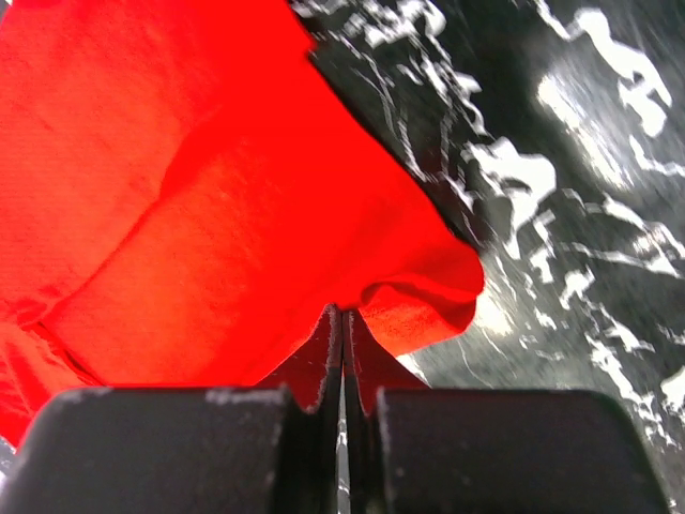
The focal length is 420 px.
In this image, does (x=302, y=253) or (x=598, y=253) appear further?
(x=302, y=253)

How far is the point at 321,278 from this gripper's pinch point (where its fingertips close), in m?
0.099

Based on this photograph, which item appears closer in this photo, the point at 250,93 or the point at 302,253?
the point at 250,93

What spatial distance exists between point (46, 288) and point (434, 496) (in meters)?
0.396

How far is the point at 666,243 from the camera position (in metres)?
0.179

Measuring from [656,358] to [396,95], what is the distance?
0.594ft

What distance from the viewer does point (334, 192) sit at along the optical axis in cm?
21.6

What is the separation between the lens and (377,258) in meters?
0.227

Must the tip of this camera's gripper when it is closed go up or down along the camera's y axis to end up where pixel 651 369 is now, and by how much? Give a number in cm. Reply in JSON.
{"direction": "down", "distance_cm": 3.6}

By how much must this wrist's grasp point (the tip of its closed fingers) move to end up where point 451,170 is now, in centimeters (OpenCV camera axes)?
(5.0, -6.1, 4.4)

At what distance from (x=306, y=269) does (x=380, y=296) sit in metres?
0.047

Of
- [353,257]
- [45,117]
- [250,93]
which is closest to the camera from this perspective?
[250,93]

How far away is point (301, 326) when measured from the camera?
271mm

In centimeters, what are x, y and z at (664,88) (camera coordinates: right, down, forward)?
(11.7, -6.4, 15.3)

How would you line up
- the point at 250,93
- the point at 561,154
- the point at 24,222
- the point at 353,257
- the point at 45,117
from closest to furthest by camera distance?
the point at 561,154, the point at 250,93, the point at 353,257, the point at 45,117, the point at 24,222

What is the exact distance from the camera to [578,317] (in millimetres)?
209

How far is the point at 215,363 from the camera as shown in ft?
1.051

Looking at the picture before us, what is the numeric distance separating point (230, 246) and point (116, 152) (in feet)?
0.287

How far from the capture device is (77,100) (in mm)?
239

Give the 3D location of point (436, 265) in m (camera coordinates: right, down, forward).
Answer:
(0.046, 0.002, 0.216)

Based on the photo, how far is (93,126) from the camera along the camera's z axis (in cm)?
24.5

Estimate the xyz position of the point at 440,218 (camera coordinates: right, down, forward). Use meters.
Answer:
(0.046, -0.021, 0.204)

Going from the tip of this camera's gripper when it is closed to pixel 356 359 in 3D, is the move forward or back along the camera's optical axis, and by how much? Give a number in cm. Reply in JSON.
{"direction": "back", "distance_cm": 5.3}

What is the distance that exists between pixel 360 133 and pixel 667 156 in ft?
0.413

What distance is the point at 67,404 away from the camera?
0.034 meters

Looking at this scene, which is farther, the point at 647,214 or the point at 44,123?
the point at 44,123

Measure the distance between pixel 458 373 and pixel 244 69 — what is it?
0.668 feet
